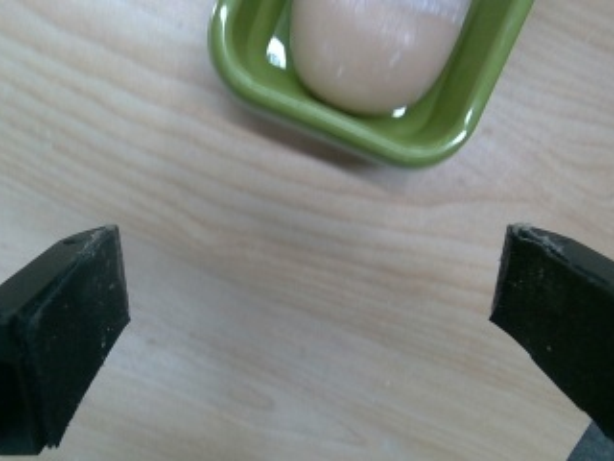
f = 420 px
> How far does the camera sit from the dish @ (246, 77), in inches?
I'd say 5.1 inches.
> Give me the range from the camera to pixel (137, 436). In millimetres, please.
Around 192 millimetres.
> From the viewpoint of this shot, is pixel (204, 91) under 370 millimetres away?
yes
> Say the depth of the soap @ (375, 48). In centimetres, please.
Around 13.2 centimetres.
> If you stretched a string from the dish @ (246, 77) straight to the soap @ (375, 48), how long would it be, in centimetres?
Around 4.1 centimetres.
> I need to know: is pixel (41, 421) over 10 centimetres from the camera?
no
